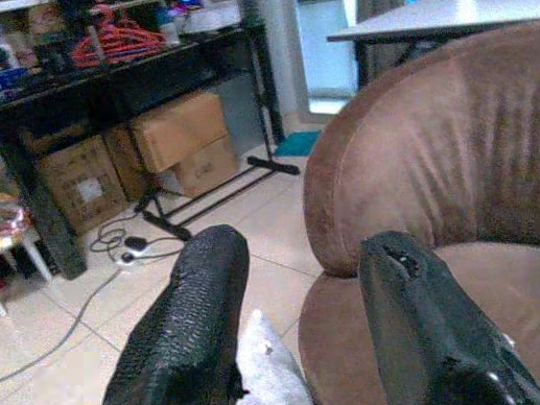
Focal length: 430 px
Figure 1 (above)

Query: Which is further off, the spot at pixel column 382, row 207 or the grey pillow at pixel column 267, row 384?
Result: The spot at pixel column 382, row 207 is the farther one.
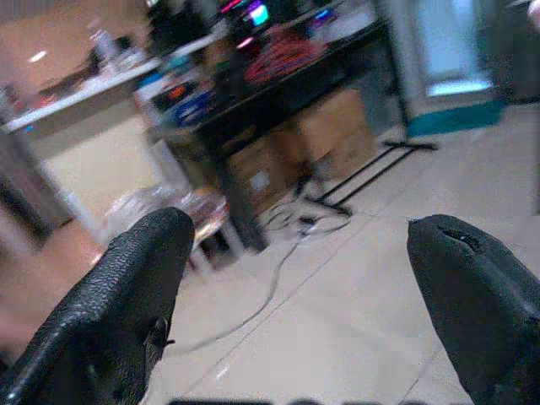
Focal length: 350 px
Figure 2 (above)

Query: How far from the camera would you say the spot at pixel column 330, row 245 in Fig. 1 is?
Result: 30.3 inches.
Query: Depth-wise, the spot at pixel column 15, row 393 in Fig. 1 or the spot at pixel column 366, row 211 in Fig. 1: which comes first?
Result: The spot at pixel column 366, row 211 in Fig. 1, by the look of it.
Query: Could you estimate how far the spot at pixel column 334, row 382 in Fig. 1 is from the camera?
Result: The spot at pixel column 334, row 382 in Fig. 1 sits about 24.4 inches away.
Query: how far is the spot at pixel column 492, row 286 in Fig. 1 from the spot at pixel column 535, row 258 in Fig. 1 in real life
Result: My estimate is 5.2 inches.
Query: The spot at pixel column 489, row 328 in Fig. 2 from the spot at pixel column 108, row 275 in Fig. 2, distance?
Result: My estimate is 2.9 inches.
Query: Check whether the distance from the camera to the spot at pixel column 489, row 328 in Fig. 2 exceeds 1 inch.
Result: yes
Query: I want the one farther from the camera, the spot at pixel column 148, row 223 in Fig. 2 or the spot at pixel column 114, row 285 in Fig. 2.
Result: The spot at pixel column 148, row 223 in Fig. 2 is farther.
